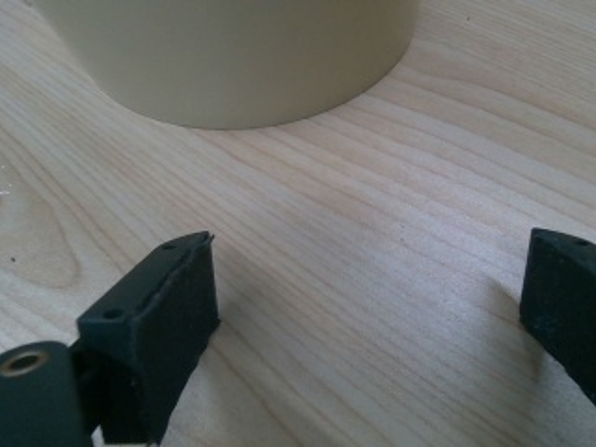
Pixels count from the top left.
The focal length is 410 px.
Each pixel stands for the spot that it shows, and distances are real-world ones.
The estimated distance from the point at (x=19, y=209) to the point at (x=280, y=278) is 81 millimeters.
Between the point at (x=280, y=278) and the point at (x=377, y=121), the one that comes first in depth is the point at (x=280, y=278).
In camera coordinates, the point at (x=19, y=209) has a depth of 126 millimeters.
From the lens, the point at (x=446, y=358) is about 94 millimeters away.
Between the point at (x=285, y=213) and the point at (x=481, y=410), the lens is nearest to the point at (x=481, y=410).
